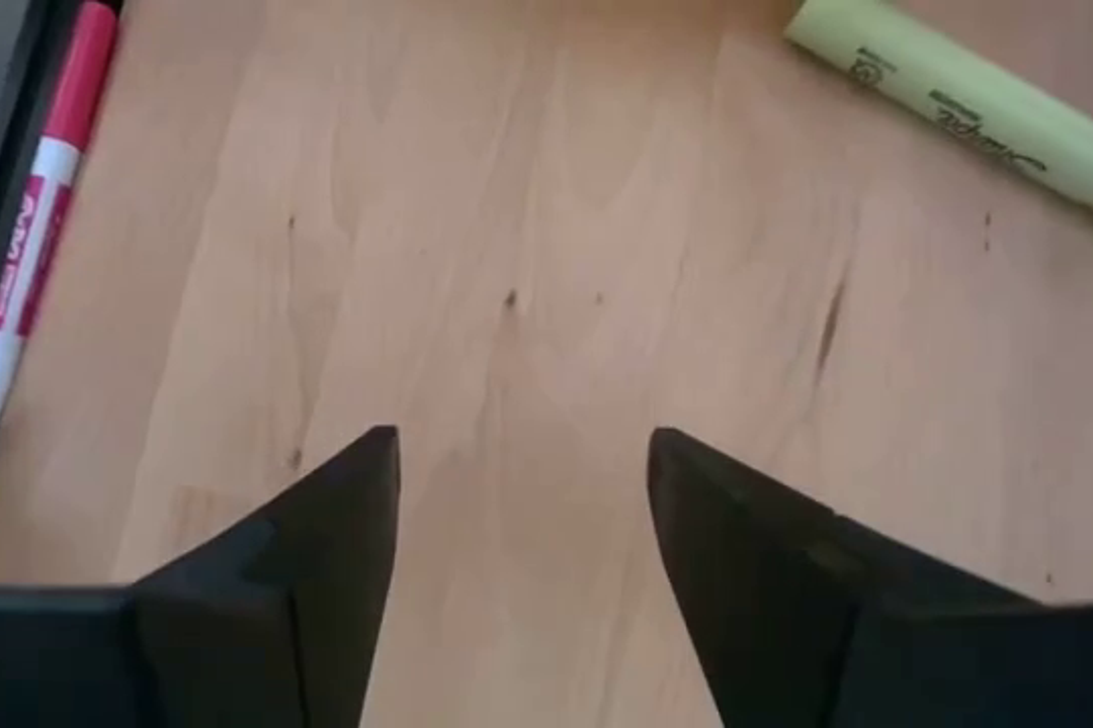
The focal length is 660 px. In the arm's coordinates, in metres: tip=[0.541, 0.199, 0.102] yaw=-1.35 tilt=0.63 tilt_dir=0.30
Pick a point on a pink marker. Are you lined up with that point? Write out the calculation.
Pink marker: pixel (37, 223)
Going straight down, the gripper lands at: (512, 505)
Offset right in the picture ≈ -0.143 m
Offset up in the picture ≈ 0.082 m
Picture right, in the arm's axes = (cos(yaw), sin(yaw)) = (cos(-1.35), sin(-1.35)) = (0.219, -0.976)
Picture up, in the arm's axes = (-sin(yaw), cos(yaw)) = (0.976, 0.219)
Move = offset right × picture right + offset up × picture up = -0.143 × (0.219, -0.976) + 0.082 × (0.976, 0.219) = (0.049, 0.158) m
Target = tip + move = (0.541, 0.199) + (0.049, 0.158) = (0.590, 0.357) m
Length of the move = √(0.049² + 0.158²) = 0.165 m
Lined up (within 0.02 m)? 0.165 ≥ 0.02, so no
